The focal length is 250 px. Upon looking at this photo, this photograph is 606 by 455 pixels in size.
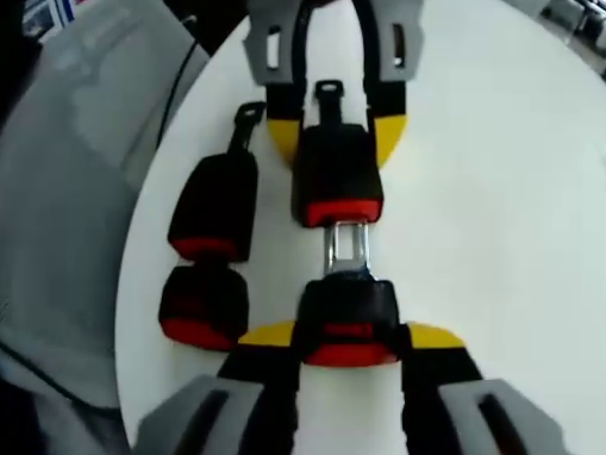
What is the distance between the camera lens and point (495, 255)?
13.5 centimetres

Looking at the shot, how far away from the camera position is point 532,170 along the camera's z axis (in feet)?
0.51

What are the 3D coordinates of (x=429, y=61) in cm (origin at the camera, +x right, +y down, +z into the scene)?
(15.3, -21.3, 23.9)

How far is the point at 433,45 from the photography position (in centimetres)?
26.1

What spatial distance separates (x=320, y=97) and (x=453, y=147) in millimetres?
127

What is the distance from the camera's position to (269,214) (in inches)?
6.75

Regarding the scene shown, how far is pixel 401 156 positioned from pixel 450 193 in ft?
0.16

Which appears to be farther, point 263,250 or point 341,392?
point 263,250

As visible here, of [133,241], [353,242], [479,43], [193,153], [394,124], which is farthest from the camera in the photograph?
[479,43]

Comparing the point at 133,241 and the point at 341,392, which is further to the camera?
the point at 133,241

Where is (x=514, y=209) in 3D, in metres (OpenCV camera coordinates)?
(0.164, -0.013, 0.145)

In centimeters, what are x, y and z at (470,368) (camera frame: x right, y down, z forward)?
(5.1, 4.7, 5.8)

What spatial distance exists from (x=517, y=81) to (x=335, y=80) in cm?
28.2

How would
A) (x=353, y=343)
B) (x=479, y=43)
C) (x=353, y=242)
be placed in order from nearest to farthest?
(x=353, y=343)
(x=353, y=242)
(x=479, y=43)

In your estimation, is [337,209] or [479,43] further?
[479,43]

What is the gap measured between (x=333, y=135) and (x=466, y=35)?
41.5 cm

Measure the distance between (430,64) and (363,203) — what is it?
0.24 m

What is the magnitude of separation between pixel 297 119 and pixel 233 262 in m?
0.10

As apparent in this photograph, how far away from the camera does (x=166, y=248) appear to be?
0.566ft

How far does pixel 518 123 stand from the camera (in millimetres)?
182

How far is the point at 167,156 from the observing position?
0.705 ft

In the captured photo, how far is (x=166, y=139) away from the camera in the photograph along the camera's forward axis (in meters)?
0.23

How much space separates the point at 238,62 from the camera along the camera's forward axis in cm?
27.8
